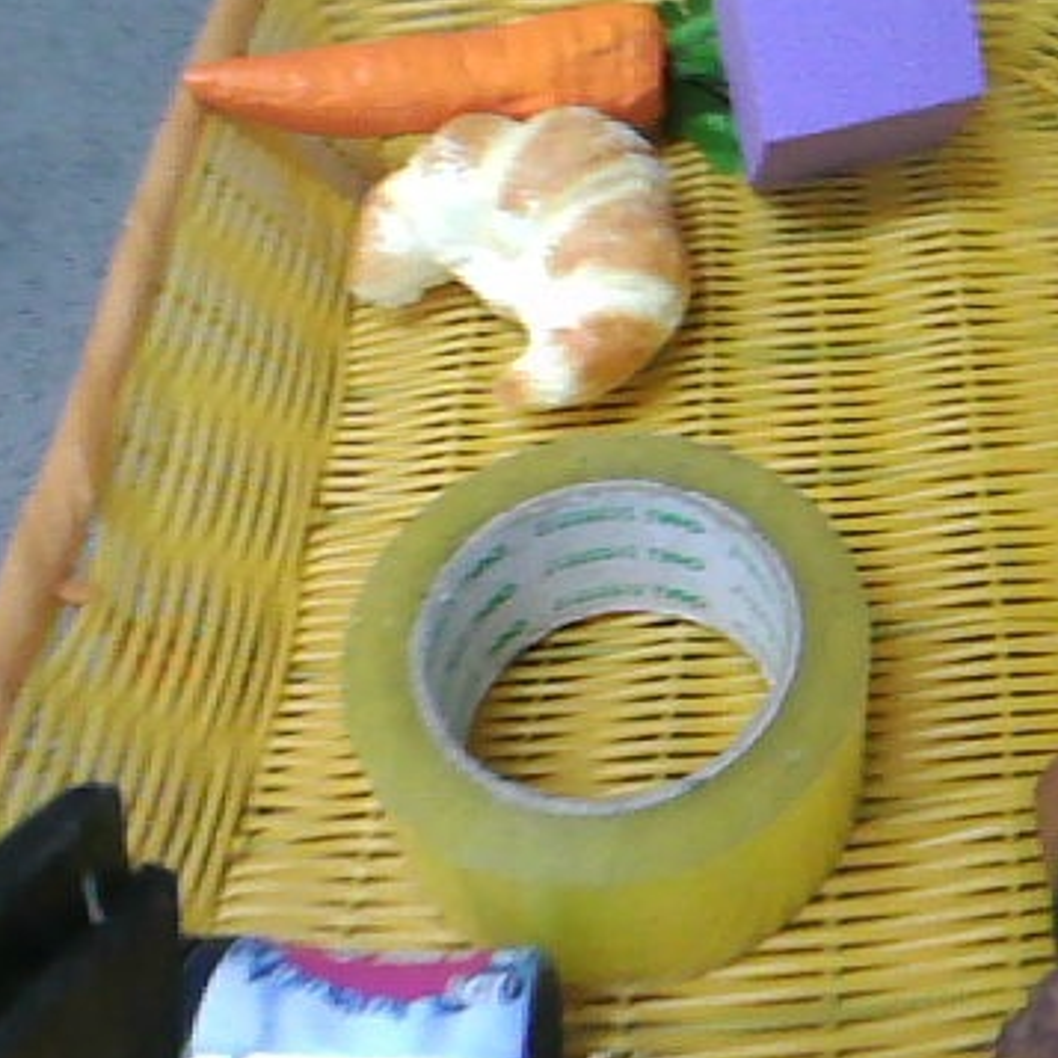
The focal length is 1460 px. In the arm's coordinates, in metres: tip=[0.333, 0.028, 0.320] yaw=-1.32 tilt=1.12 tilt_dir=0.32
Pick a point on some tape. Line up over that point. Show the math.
Tape: at (656, 884)
Where the gripper would land: below the picture
Offset right in the picture ≈ -0.011 m
Offset up in the picture ≈ 0.074 m
Picture right, in the arm's axes = (cos(yaw), sin(yaw)) = (cos(-1.32), sin(-1.32)) = (0.248, -0.969)
Picture up, in the arm's axes = (-sin(yaw), cos(yaw)) = (0.969, 0.248)
Move = offset right × picture right + offset up × picture up = -0.011 × (0.248, -0.969) + 0.074 × (0.969, 0.248) = (0.069, 0.029) m
New position = tip + move = (0.333, 0.028) + (0.069, 0.029) = (0.402, 0.057) m
Distance to move = √(0.069² + 0.029²) = 0.075 m
Lined up already (within 0.02 m)? 0.075 ≥ 0.02, so no
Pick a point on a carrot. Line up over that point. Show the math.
Carrot: at (591, 54)
Where the gripper would land: below the picture
Offset right in the picture ≈ -0.016 m
Offset up in the picture ≈ 0.324 m
Picture right, in the arm's axes = (cos(yaw), sin(yaw)) = (cos(-1.32), sin(-1.32)) = (0.248, -0.969)
Picture up, in the arm's axes = (-sin(yaw), cos(yaw)) = (0.969, 0.248)
Move = offset right × picture right + offset up × picture up = -0.016 × (0.248, -0.969) + 0.324 × (0.969, 0.248) = (0.310, 0.096) m
New position = tip + move = (0.333, 0.028) + (0.310, 0.096) = (0.643, 0.124) m
Distance to move = √(0.310² + 0.096²) = 0.325 m
Lined up already (within 0.02 m)? 0.325 ≥ 0.02, so no
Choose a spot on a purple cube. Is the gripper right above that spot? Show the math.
Purple cube: at (846, 10)
Where the gripper would land: below the picture
Offset right in the picture ≈ 0.053 m
Offset up in the picture ≈ 0.297 m
Picture right, in the arm's axes = (cos(yaw), sin(yaw)) = (cos(-1.32), sin(-1.32)) = (0.248, -0.969)
Picture up, in the arm's axes = (-sin(yaw), cos(yaw)) = (0.969, 0.248)
Move = offset right × picture right + offset up × picture up = 0.053 × (0.248, -0.969) + 0.297 × (0.969, 0.248) = (0.301, 0.022) m
New position = tip + move = (0.333, 0.028) + (0.301, 0.022) = (0.634, 0.050) m
Distance to move = √(0.301² + 0.022²) = 0.302 m
Lined up (within 0.02 m)? 0.302 ≥ 0.02, so no
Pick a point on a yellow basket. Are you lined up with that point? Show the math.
Yellow basket: at (1032, 336)
Where the gripper would land: below the picture
Offset right in the picture ≈ 0.096 m
Offset up in the picture ≈ 0.244 m
Picture right, in the arm's axes = (cos(yaw), sin(yaw)) = (cos(-1.32), sin(-1.32)) = (0.248, -0.969)
Picture up, in the arm's axes = (-sin(yaw), cos(yaw)) = (0.969, 0.248)
Move = offset right × picture right + offset up × picture up = 0.096 × (0.248, -0.969) + 0.244 × (0.969, 0.248) = (0.260, -0.033) m
New position = tip + move = (0.333, 0.028) + (0.260, -0.033) = (0.593, -0.005) m
Distance to move = √(0.260² + (-0.033)²) = 0.262 m
Lined up (within 0.02 m)? 0.262 ≥ 0.02, so no
